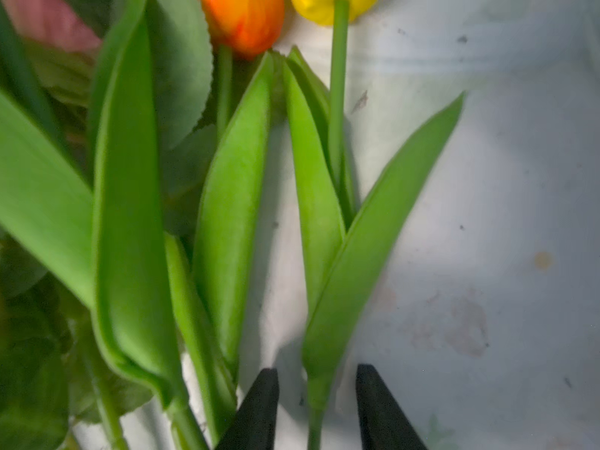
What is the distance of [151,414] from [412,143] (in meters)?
0.14

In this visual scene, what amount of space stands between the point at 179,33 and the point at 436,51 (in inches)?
3.49

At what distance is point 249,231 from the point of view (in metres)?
0.08

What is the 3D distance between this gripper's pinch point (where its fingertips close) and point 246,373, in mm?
27

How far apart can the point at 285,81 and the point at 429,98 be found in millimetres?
55

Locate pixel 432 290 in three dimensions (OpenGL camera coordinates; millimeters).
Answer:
(51, -23, -94)

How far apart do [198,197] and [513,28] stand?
0.13m

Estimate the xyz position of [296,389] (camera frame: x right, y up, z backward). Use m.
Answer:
(-0.001, -0.061, -0.098)

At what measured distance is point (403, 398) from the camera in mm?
93

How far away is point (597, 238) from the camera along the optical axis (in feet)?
0.29

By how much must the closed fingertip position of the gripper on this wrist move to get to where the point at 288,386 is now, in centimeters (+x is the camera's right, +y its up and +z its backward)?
(-0.9, -0.6, -0.5)

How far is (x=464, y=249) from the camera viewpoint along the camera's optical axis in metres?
0.09

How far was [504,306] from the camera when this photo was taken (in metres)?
0.09

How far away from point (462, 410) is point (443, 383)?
0.039 ft

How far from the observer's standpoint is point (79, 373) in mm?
90

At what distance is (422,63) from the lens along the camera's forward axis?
9.6 centimetres

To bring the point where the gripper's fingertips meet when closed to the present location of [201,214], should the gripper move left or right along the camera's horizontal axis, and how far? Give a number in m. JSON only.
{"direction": "left", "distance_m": 0.035}

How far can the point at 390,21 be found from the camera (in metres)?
0.10

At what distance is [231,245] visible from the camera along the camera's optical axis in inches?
3.19

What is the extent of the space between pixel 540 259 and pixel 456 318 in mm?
37

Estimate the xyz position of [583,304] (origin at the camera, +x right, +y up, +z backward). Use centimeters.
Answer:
(10.4, -2.7, -8.8)

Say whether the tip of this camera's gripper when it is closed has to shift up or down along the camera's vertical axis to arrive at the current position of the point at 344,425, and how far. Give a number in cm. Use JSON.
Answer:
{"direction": "down", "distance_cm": 1.9}
